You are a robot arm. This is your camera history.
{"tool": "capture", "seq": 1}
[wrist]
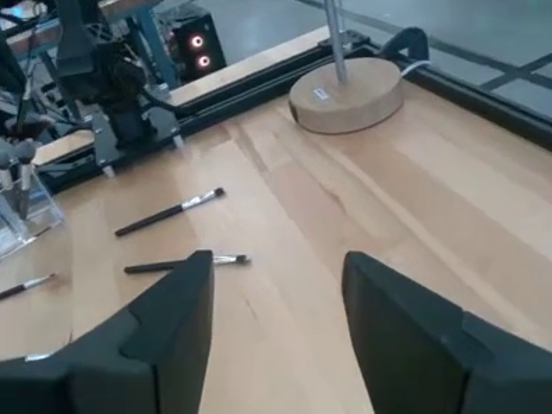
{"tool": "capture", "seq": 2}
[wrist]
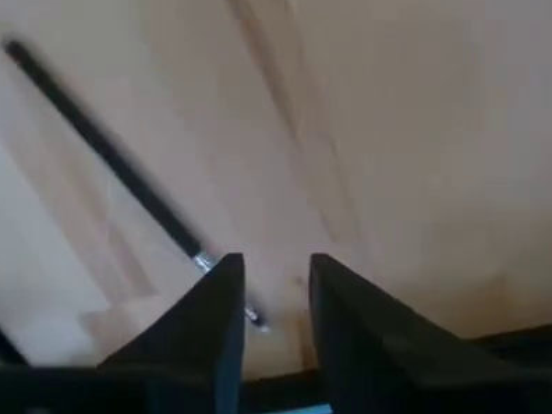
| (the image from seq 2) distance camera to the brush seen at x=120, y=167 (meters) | 0.18 |
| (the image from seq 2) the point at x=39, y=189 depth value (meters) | 0.19 |
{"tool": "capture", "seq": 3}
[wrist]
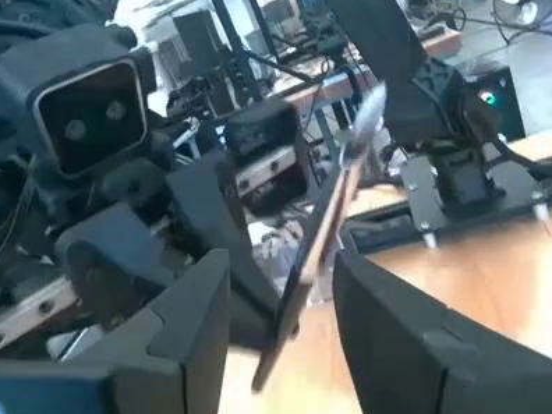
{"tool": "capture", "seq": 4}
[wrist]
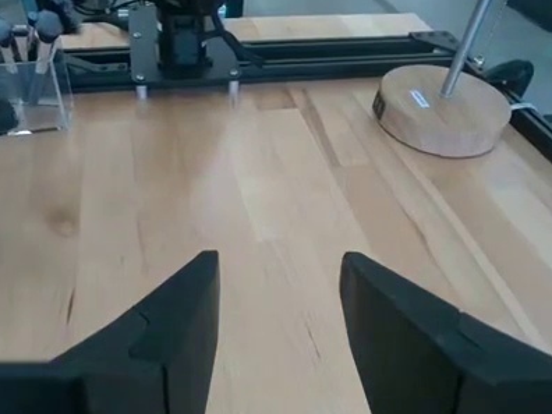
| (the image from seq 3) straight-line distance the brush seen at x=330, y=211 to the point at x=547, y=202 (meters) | 0.41 |
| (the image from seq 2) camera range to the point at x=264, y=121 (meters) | 0.17 |
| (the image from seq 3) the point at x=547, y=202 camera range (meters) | 0.47 |
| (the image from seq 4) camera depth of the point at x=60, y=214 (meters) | 0.37 |
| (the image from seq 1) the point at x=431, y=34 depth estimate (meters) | 2.70 |
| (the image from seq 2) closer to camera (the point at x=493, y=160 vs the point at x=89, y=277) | point at x=493, y=160 |
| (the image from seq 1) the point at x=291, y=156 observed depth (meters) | 0.55 |
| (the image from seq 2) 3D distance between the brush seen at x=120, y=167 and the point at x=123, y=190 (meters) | 0.01 |
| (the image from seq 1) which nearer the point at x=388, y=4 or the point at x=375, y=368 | point at x=375, y=368 |
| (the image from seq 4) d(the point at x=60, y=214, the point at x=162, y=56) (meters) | 0.24 |
